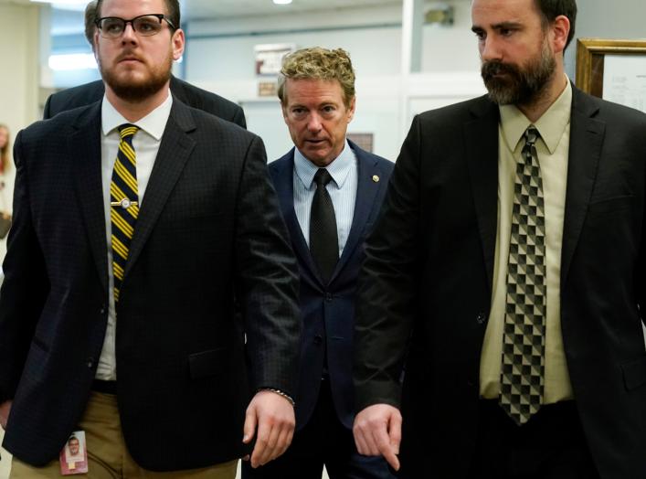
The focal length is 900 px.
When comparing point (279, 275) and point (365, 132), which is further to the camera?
point (365, 132)

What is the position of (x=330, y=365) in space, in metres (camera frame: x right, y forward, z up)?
(0.02, 2.57, -0.36)

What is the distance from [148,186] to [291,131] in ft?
2.88

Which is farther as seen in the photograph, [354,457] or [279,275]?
[354,457]

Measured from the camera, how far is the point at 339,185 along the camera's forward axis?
8.98 feet

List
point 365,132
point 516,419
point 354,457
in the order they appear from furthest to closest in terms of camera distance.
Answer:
1. point 365,132
2. point 354,457
3. point 516,419

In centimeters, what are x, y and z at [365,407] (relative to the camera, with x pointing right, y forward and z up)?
(9, 194, -36)

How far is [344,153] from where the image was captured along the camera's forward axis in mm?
2799

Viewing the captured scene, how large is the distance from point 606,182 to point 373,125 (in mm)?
5556

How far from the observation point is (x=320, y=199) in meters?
2.69

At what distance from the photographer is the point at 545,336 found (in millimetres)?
1909

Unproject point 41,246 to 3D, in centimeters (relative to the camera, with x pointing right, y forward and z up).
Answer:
(-64, 205, -2)

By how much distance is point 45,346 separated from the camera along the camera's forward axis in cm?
200

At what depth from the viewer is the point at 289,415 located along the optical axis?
6.32 ft

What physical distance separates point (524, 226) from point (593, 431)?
450mm

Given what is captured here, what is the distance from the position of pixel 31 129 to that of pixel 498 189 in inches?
43.0

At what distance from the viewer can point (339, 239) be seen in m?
2.65

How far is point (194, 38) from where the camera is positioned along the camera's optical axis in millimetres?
11680

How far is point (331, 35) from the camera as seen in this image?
10.5m

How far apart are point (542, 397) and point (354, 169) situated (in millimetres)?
1126

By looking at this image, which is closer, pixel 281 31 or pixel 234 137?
pixel 234 137

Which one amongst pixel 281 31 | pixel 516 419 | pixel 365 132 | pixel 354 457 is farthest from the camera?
pixel 281 31

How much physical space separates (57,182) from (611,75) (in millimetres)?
1700
